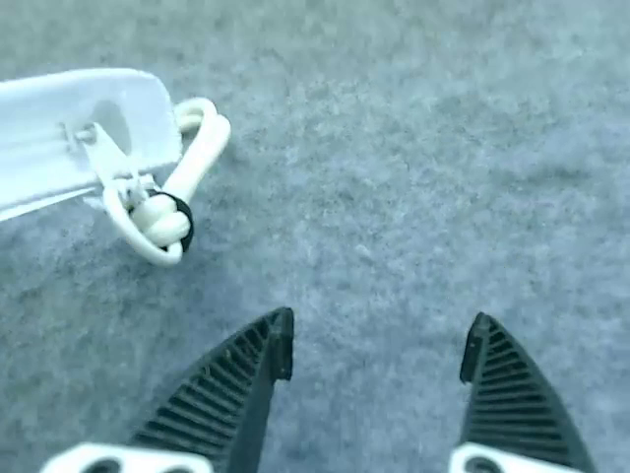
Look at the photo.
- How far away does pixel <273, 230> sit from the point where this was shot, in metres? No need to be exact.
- It's 0.18 metres away.
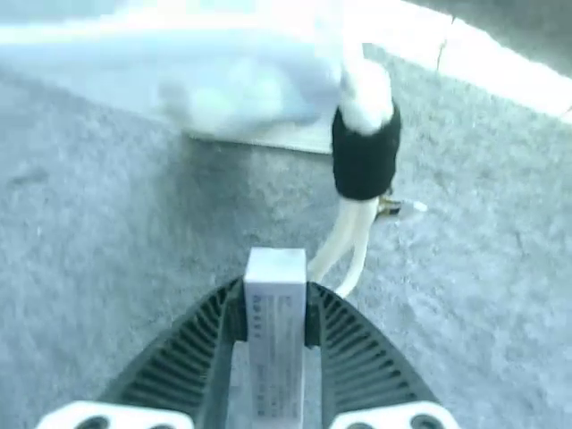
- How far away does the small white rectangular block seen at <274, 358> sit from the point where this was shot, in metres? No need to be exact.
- It's 0.13 metres away.
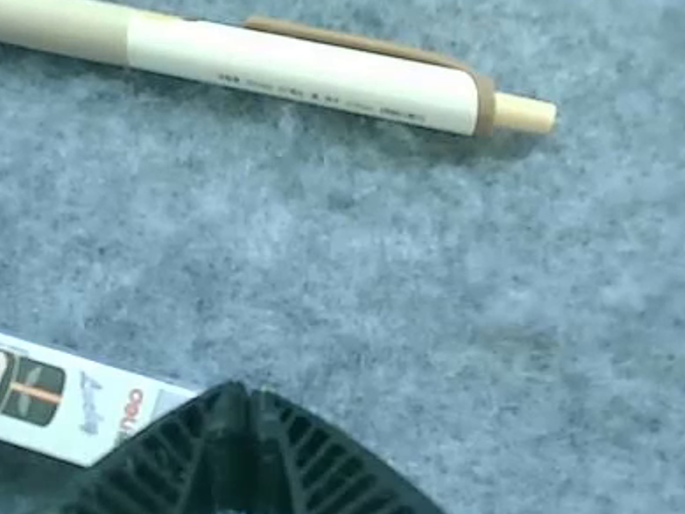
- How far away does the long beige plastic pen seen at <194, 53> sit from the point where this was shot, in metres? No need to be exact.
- It's 0.14 metres away.
